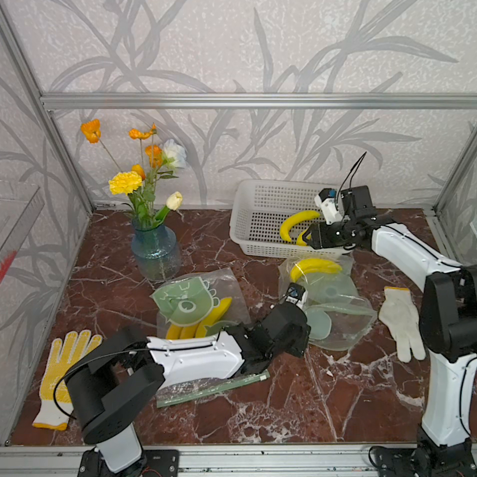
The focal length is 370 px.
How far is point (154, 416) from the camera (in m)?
0.822
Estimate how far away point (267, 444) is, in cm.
79.0
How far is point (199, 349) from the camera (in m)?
0.551
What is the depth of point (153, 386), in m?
0.451
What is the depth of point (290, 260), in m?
1.026
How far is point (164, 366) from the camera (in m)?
0.480
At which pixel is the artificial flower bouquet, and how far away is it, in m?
(146, 215), 0.956 m
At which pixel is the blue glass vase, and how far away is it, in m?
(156, 250), 0.971 m
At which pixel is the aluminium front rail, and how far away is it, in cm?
(52, 470), 76.5 cm
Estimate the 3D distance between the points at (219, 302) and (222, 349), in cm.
36.9
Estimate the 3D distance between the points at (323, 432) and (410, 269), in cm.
42.1
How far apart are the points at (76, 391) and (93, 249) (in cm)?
72.5
